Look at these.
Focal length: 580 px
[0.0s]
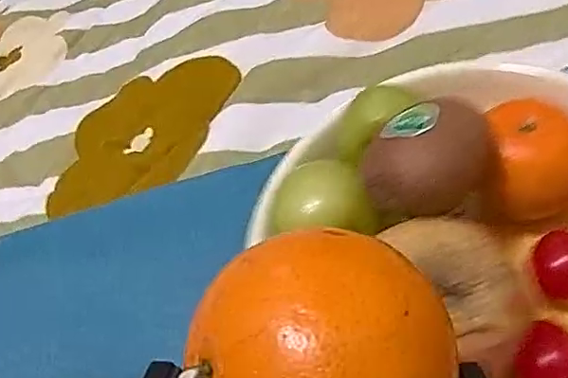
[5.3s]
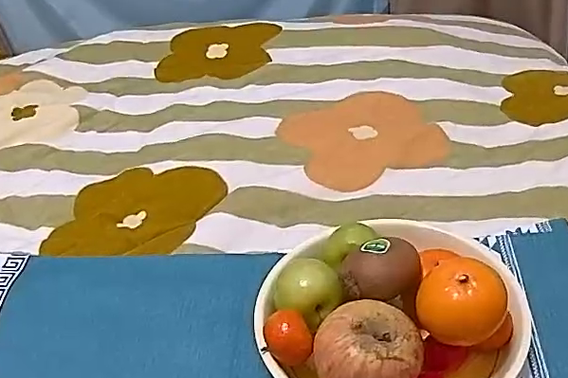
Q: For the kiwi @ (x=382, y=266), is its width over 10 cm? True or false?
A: false
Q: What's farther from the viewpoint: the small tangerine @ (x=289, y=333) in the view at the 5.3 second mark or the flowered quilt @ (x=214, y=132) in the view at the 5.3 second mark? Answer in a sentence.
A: The flowered quilt, it's more distant.
